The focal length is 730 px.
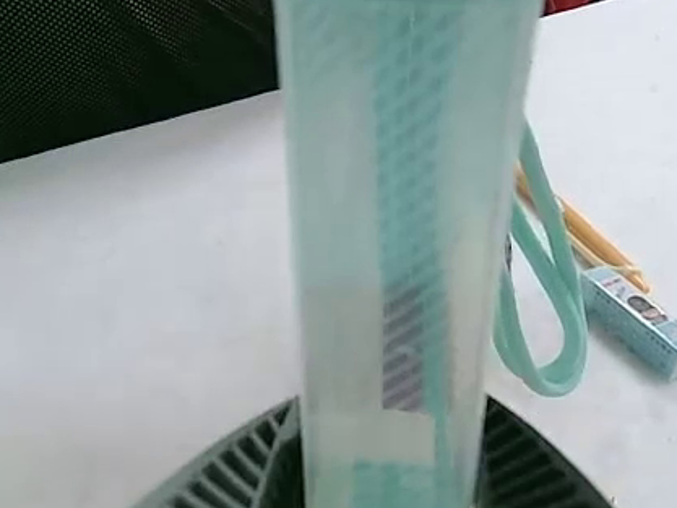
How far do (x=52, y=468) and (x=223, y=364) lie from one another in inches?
2.96

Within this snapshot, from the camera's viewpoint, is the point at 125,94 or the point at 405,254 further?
the point at 125,94

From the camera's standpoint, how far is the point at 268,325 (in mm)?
322

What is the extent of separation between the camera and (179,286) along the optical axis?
0.35m

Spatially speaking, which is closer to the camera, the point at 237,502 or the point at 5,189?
the point at 237,502

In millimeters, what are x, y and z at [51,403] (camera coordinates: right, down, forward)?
(-119, 62, 308)

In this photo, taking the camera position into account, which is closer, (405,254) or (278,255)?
(405,254)

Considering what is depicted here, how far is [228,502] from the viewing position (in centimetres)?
10.0

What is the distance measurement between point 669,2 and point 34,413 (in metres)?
0.51

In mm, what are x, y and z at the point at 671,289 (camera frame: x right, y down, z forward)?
(148, 16, 322)

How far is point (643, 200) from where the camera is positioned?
0.37 m

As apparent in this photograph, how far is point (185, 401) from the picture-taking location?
29.7 centimetres

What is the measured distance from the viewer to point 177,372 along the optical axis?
31.0cm

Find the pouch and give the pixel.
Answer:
[406, 205]

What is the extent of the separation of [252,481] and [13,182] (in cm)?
38.5

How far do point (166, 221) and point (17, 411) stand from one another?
4.92 inches

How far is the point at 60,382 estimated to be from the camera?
0.32 m

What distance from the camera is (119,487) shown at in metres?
0.27
